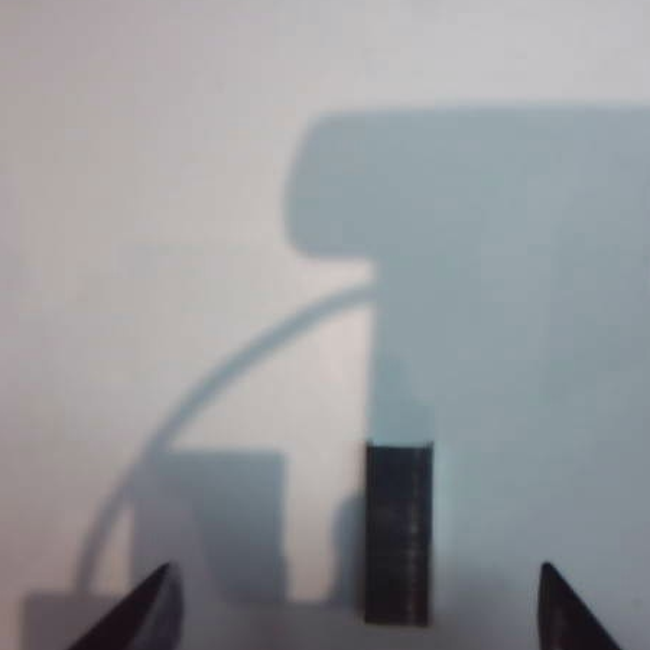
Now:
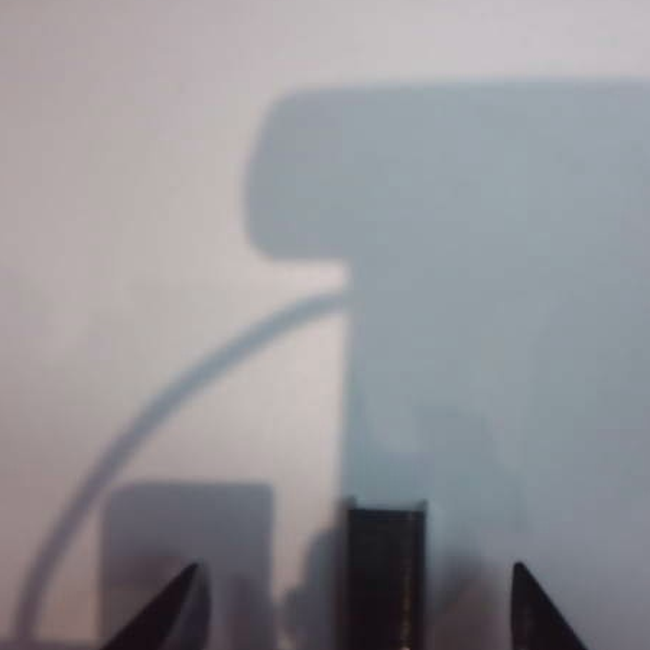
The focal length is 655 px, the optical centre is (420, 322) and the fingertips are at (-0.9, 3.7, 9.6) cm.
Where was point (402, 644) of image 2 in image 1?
[410, 563]
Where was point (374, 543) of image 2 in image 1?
[388, 475]
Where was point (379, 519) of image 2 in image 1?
[391, 454]
